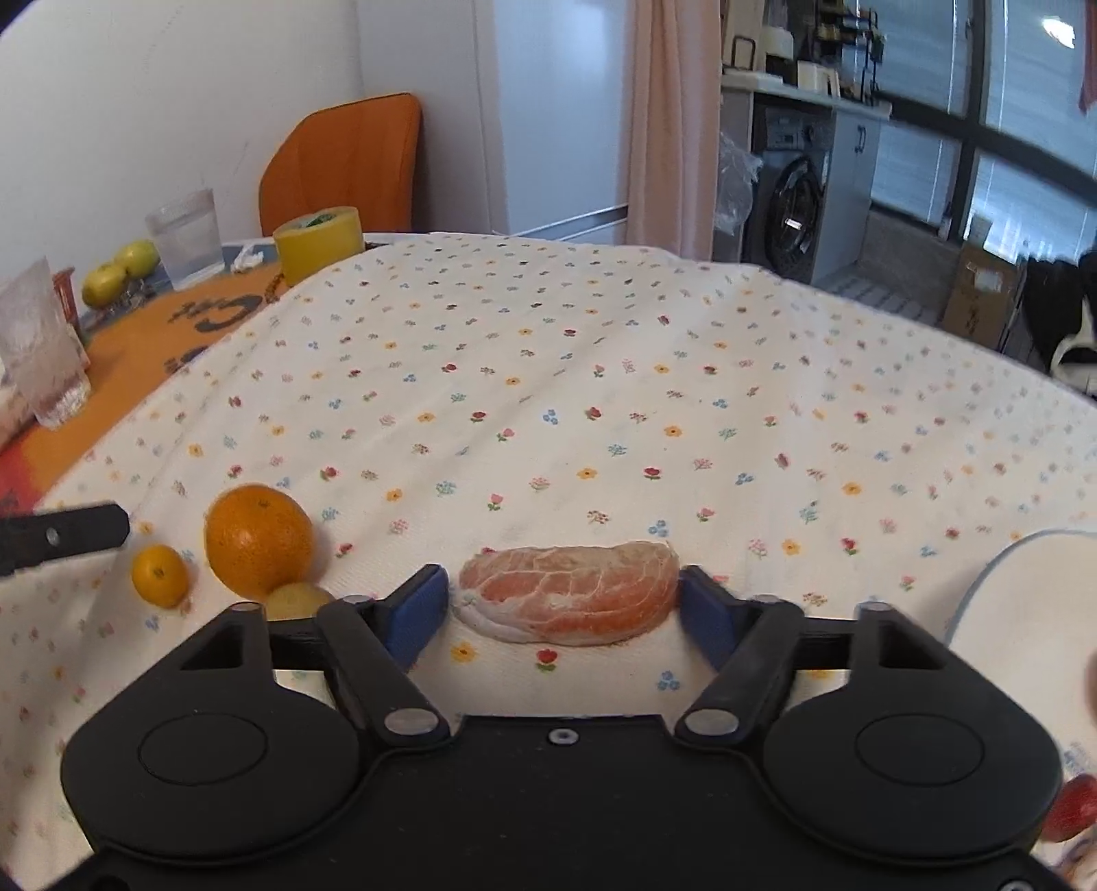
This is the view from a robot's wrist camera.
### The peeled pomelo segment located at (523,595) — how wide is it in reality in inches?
around 1.1 in

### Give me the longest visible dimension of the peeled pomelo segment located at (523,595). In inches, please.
around 2.5 in

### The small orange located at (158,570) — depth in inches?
around 5.7 in

